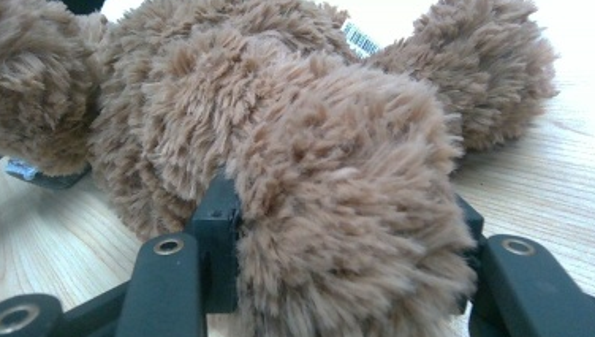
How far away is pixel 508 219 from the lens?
0.482 feet

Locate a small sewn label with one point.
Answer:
(361, 38)

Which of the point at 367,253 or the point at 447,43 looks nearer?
the point at 367,253

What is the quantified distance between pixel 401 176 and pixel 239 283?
1.57 inches

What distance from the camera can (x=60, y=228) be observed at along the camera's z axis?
283 mm

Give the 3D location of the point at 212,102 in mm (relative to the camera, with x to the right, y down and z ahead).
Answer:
(-23, -18, 93)

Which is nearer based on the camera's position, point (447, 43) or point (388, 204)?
point (388, 204)

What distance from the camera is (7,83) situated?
118mm

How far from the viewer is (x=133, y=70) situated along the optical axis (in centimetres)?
12.3

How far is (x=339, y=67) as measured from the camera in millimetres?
92

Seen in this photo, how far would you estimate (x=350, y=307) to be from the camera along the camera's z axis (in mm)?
63

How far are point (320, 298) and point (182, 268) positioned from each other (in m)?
0.026

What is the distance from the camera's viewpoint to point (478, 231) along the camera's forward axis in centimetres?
7.4

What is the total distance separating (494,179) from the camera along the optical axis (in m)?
0.162

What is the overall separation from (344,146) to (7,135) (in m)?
0.131

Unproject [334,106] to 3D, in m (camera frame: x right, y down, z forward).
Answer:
(0.009, -0.014, 0.079)

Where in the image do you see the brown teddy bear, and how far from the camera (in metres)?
(274, 121), 0.082 metres

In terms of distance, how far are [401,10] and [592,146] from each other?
0.710 ft

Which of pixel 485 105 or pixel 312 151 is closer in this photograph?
pixel 312 151
